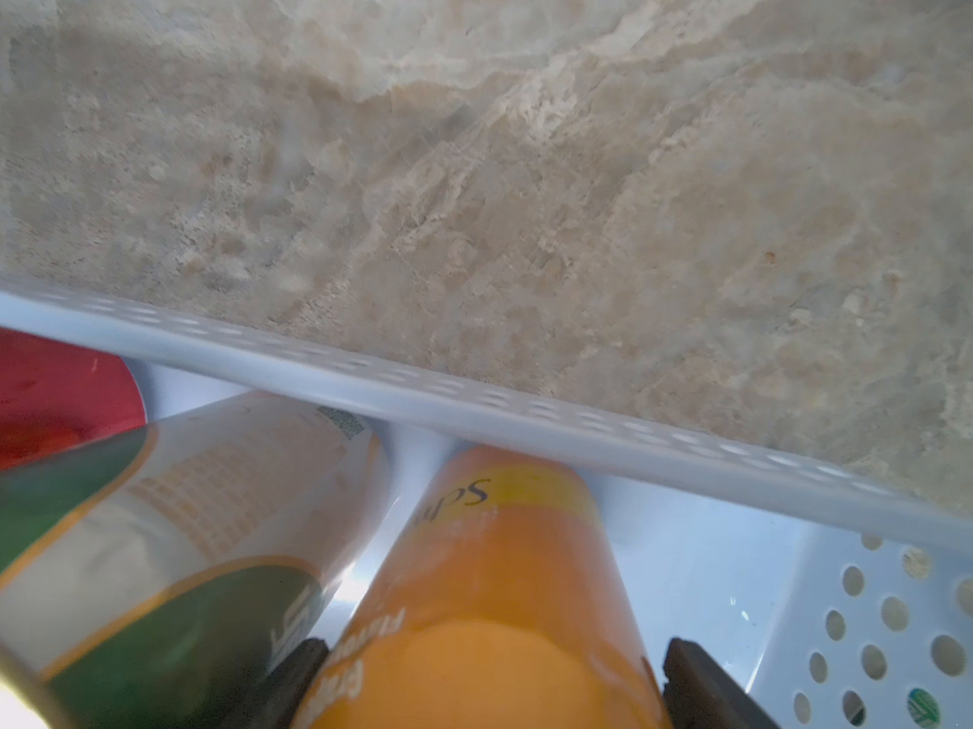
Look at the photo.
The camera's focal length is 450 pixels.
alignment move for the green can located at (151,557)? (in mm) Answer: 55 to the left / 36 up
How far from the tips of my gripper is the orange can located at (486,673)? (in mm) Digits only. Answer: 38
